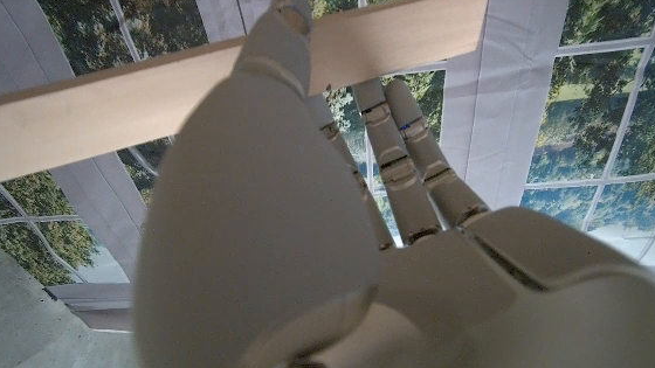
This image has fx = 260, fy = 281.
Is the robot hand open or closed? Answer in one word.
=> Open
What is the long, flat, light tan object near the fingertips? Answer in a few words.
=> A wooden board
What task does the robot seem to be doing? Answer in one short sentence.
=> The robot hand seems to be reaching for or handling a wooden board.
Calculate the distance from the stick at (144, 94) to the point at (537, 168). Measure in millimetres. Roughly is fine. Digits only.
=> 543
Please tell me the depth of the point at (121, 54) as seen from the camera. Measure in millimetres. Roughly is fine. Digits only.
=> 396
